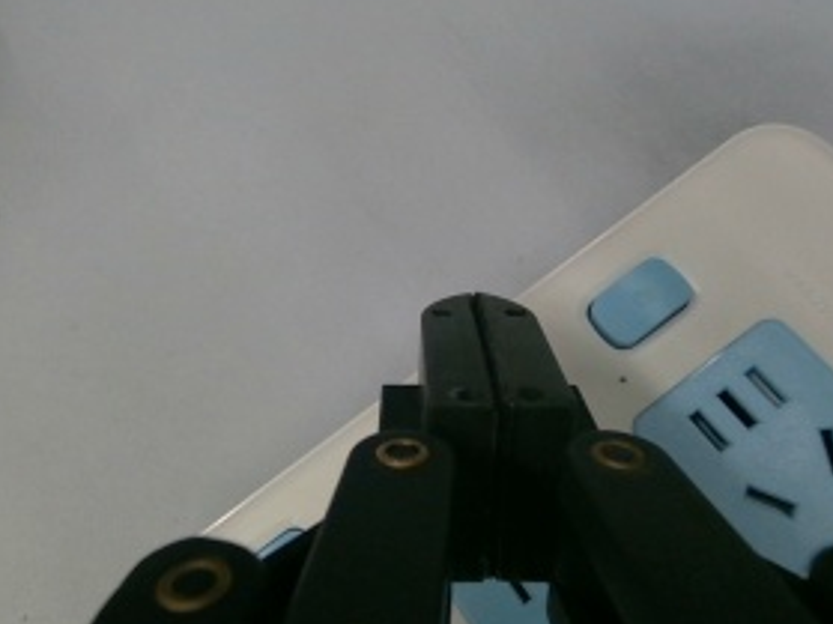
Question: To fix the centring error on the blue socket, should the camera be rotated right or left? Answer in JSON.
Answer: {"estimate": "right"}

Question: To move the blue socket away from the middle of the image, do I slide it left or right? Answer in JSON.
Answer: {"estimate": "right"}

